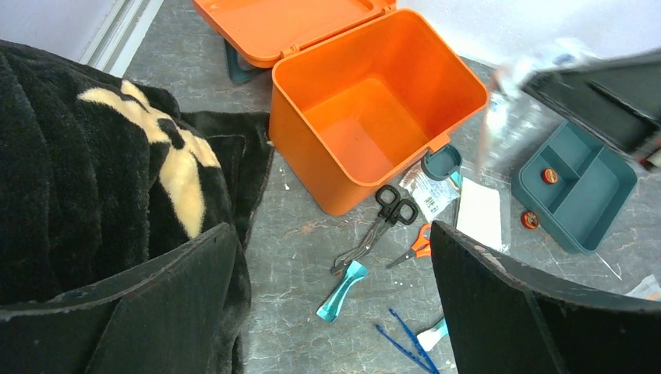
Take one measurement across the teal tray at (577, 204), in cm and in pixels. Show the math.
Physical size ≈ 15.2 cm
Opposite edges: (537, 152), (612, 221)
Apparent size = √((612 - 537)² + (221 - 152)²) = 102 px
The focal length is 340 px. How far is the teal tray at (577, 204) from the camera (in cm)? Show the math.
Distance = focal length × physical size / apparent size = 340 × 15.2 / 102 = 50.7 cm
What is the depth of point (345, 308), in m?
0.39
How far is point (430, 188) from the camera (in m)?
0.46
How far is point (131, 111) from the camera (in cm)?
22.6
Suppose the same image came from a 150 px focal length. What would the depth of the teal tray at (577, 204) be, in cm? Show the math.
Distance = focal length × physical size / apparent size = 150 × 15.2 / 102 = 22.4 cm
